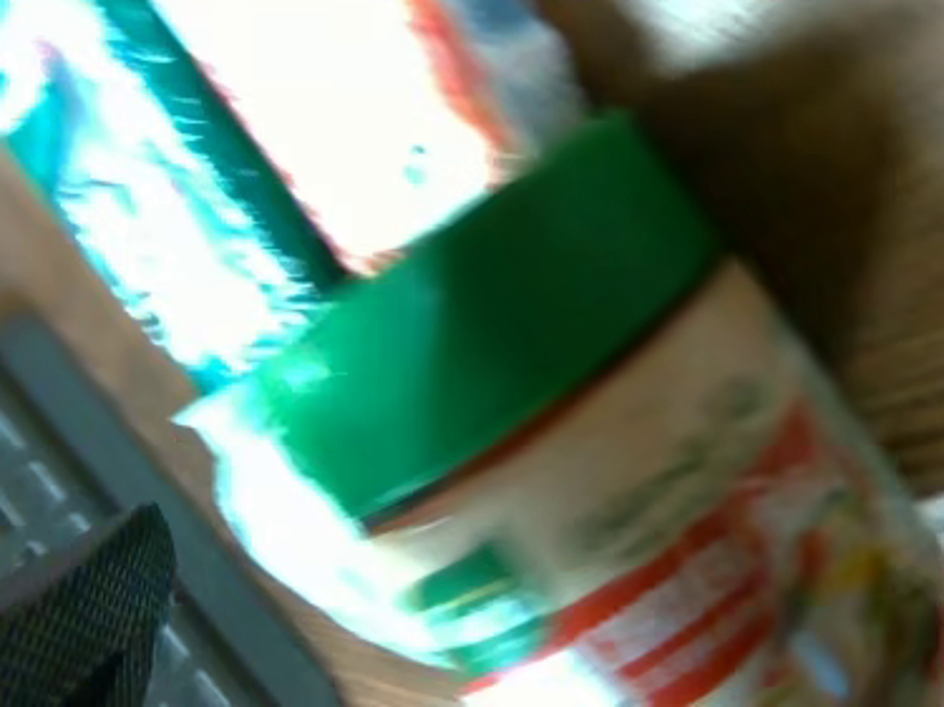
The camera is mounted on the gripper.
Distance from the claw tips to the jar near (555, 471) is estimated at 10 millimeters.
